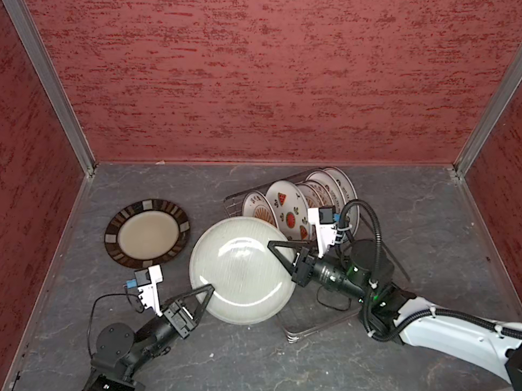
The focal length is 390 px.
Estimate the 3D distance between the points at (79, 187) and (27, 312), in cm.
42.9
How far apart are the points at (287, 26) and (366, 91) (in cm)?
29.2
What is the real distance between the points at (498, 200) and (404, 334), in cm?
71.2
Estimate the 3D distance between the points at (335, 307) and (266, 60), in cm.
62.9
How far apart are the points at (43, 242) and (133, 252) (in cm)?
24.7
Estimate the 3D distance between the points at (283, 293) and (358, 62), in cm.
62.9
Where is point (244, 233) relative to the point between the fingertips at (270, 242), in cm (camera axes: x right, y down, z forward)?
-5.2, -1.8, -0.3
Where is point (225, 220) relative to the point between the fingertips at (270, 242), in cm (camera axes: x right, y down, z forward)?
-8.6, -4.4, -1.5
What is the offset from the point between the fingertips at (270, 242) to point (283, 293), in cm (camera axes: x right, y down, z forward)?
2.4, 9.5, -2.2
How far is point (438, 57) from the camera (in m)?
1.002
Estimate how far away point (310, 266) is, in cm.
68.2
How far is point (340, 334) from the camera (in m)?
0.898
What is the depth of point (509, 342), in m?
0.476
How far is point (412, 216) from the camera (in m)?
1.128
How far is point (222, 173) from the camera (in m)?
1.231
